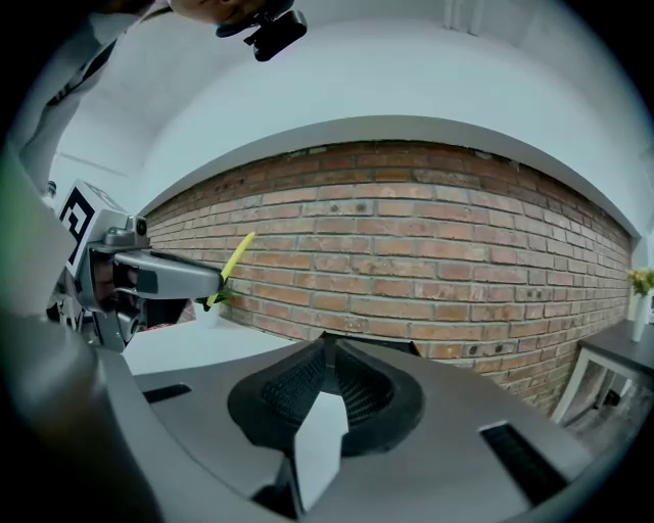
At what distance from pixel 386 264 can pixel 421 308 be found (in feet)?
0.544

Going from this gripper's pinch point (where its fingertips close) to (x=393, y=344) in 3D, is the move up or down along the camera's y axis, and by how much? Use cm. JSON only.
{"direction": "down", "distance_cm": 16.8}

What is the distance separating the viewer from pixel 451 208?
0.383 m

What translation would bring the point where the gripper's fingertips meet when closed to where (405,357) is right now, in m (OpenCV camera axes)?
(0.047, -0.003, -0.038)

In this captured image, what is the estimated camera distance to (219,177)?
693 millimetres

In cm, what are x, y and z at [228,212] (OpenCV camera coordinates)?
(-47.4, -23.3, 64.0)

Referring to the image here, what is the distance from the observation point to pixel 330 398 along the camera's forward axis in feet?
0.873

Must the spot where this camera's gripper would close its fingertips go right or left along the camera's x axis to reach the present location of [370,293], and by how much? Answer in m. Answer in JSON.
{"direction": "right", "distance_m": 0.131}

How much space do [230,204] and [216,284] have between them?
0.692 m

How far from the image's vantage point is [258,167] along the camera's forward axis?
603mm

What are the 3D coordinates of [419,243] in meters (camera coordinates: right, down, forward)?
(0.265, -0.053, 0.407)

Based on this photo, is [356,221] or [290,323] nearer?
[356,221]

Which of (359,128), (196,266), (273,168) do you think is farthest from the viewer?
(273,168)

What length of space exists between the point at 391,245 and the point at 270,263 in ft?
1.372

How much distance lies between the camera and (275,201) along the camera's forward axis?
55.9 cm

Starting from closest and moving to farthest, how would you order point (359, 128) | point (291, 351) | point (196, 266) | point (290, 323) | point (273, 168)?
point (291, 351)
point (196, 266)
point (359, 128)
point (290, 323)
point (273, 168)

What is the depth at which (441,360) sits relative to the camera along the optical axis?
0.358 meters

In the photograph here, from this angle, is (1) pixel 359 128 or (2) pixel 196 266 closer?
(2) pixel 196 266

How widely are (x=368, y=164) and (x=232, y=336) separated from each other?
2.508 feet

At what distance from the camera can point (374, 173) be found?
17.93 inches

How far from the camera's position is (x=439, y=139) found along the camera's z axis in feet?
1.134

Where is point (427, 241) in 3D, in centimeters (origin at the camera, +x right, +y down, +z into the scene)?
(28.9, -5.9, 40.0)

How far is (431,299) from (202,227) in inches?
42.62

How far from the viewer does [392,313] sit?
16.32 inches

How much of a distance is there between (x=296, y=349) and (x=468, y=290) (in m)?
0.506

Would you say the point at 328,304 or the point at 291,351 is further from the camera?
the point at 328,304

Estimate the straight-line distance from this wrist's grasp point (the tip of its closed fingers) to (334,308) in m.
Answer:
0.372
